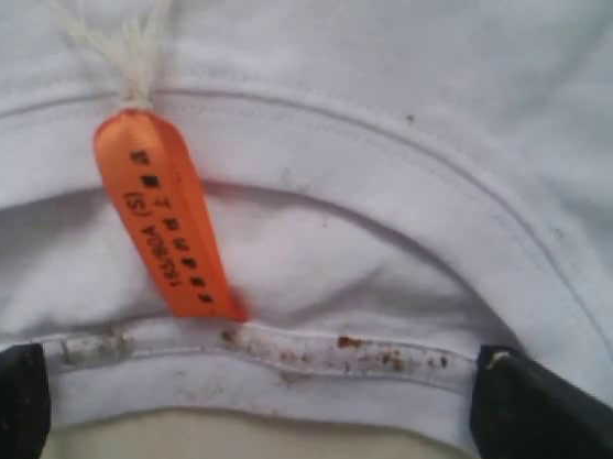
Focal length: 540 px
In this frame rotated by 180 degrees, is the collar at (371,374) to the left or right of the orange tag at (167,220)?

left

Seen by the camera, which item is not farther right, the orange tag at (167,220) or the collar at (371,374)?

the orange tag

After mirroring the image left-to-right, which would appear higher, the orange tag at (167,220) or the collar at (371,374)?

the orange tag

